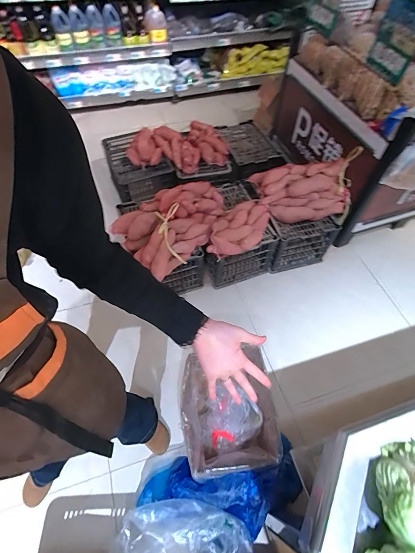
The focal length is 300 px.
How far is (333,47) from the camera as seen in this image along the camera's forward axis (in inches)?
62.22

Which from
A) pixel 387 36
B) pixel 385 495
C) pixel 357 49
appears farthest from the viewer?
pixel 357 49

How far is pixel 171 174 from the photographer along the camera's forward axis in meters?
1.877

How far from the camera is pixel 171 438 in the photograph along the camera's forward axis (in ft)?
4.220

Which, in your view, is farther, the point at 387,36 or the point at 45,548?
the point at 387,36

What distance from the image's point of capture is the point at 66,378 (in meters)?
0.464

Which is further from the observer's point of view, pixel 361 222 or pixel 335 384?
pixel 361 222

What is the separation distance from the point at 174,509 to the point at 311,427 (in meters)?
0.699

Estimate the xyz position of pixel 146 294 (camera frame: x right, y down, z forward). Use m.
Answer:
(-0.101, 0.029, 0.492)

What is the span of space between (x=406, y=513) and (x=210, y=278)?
4.460ft

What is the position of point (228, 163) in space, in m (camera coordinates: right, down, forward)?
(0.138, -0.749, 1.957)

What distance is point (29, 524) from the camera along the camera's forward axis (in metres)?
1.116

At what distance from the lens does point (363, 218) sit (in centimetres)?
174.5

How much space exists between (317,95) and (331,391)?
162.6 cm

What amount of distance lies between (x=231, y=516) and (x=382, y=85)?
1851 millimetres

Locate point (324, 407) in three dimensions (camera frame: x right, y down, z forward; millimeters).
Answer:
(551, 618, 1391)

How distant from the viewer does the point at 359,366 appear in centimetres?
155.6

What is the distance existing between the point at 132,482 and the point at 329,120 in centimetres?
206.2

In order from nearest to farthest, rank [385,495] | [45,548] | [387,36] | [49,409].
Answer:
[49,409] < [385,495] < [45,548] < [387,36]

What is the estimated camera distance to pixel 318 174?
5.250 feet

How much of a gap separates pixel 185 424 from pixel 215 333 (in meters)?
0.713

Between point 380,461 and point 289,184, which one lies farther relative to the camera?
point 289,184

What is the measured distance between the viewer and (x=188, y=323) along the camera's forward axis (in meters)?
0.501
